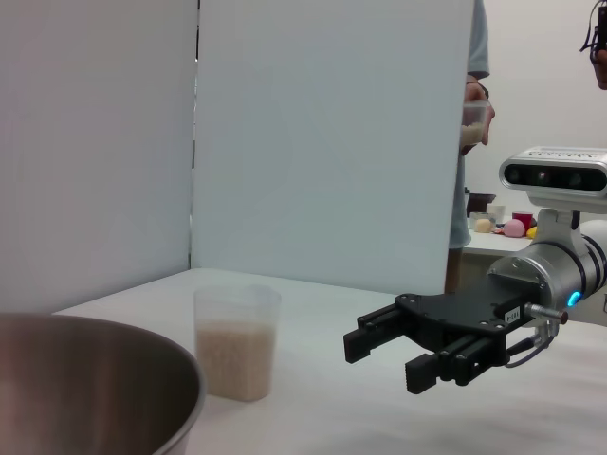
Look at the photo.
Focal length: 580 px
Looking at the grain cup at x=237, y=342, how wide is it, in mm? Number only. 60
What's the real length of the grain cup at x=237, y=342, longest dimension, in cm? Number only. 8.7
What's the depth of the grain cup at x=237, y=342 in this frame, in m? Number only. 0.416
